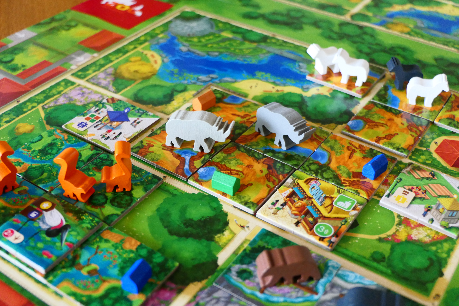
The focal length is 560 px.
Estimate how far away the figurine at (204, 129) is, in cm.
30.3
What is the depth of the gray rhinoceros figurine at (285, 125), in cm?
30.8
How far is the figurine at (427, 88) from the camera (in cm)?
34.5
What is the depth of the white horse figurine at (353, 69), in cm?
39.0
